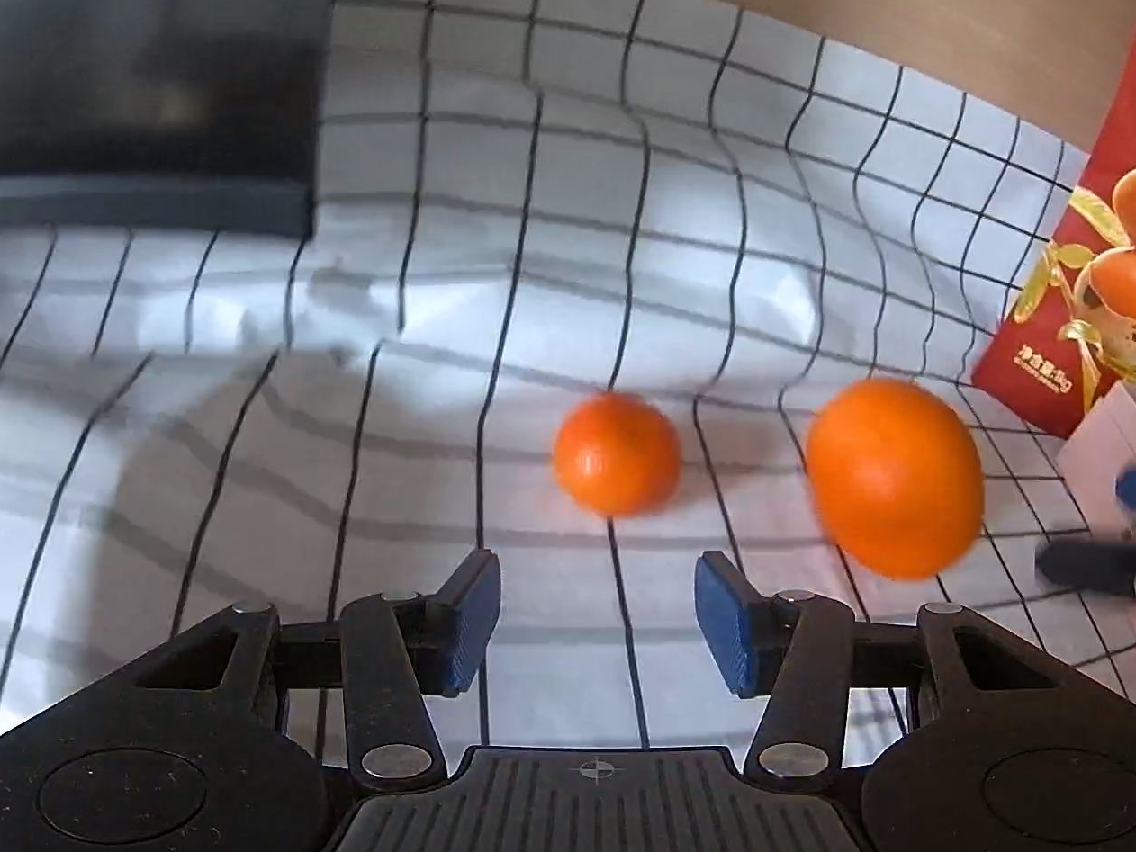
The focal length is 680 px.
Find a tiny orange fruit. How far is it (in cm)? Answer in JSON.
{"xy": [615, 452], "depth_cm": 22.8}
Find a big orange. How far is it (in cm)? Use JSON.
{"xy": [895, 469], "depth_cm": 22.2}
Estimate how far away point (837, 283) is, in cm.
30.8
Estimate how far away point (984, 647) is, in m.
0.078
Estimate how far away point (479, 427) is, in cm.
26.2
